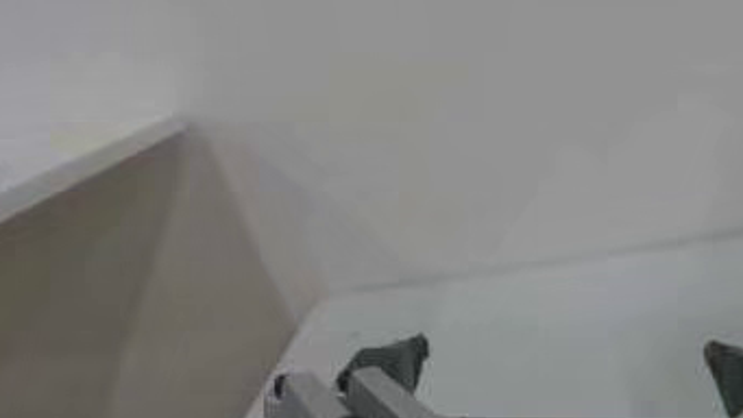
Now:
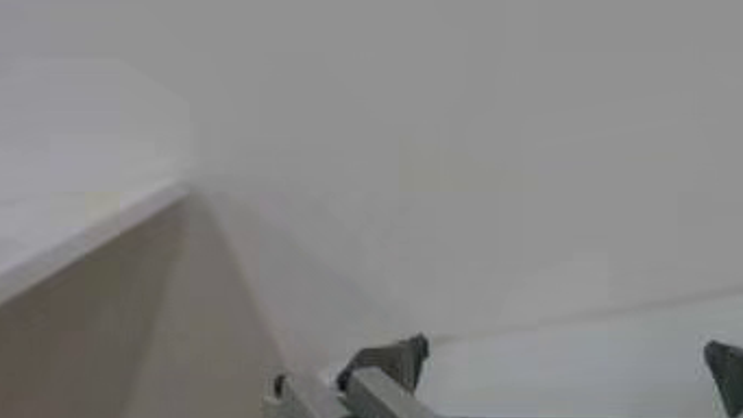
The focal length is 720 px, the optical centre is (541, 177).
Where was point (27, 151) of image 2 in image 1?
[25, 81]
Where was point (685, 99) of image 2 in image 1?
[678, 39]
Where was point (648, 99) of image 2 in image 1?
[641, 38]
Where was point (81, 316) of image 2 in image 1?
[83, 246]
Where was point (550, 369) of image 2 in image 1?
[539, 302]
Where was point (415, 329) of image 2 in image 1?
[408, 264]
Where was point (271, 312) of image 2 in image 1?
[268, 245]
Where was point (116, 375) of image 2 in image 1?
[118, 304]
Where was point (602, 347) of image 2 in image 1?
[591, 282]
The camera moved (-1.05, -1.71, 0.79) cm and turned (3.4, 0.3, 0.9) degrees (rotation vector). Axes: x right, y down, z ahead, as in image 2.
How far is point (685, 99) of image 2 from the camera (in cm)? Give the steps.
In image 1: (678, 39)
Lens distortion: small
Corrected for the turn = (678, 39) rotated by (-3.4, -0.3, -0.9) degrees = (671, 81)
Parallax in y = 81 - 99 = -18 px
Pixels from centre = 81 - 177 = -96 px
Depth = (focal length * move down - pixels from centre * move ahead) / parallax = (720 * (-1.71) - (-96) * 0.79) / (-18) = (-1231.2 - (-75.84)) / (-18) = -1155.36 / (-18) = 64.2 cm
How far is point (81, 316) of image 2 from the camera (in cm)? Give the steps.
In image 1: (83, 246)
Lens distortion: small
Corrected for the turn = (83, 246) rotated by (-3.4, -0.3, -0.9) degrees = (76, 297)
Parallax in y = 297 - 316 = -19 px
Pixels from centre = 297 - 177 = 120 px
Depth = (focal length * move down - pixels from centre * move ahead) / parallax = (720 * (-1.71) - 120 * 0.79) / (-19) = (-1231.2 - 94.8) / (-19) = -1326 / (-19) = 69.8 cm
